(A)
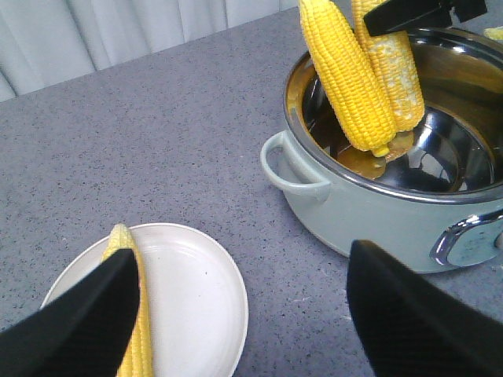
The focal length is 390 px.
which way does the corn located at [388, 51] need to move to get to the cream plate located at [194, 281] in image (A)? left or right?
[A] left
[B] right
[A]
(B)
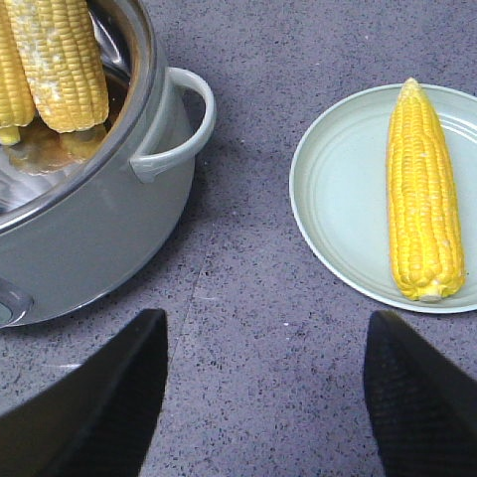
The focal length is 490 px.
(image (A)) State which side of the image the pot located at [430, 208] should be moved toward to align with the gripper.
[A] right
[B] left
[B]
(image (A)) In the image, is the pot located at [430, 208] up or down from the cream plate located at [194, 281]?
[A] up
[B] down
[A]
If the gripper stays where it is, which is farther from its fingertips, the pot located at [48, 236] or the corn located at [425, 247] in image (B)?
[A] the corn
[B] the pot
[A]
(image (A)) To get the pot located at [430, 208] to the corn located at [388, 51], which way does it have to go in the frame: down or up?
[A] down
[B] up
[B]
